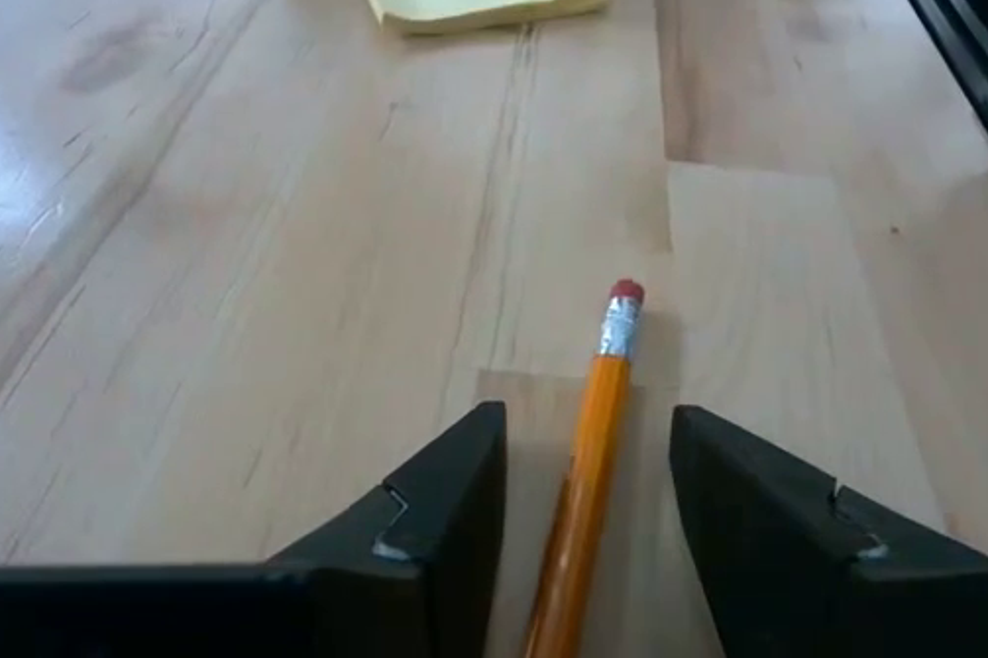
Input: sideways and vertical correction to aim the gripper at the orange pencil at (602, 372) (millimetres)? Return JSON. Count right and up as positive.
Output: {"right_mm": 1, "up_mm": 8}
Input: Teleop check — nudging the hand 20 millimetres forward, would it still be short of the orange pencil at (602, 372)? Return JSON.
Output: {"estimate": false}
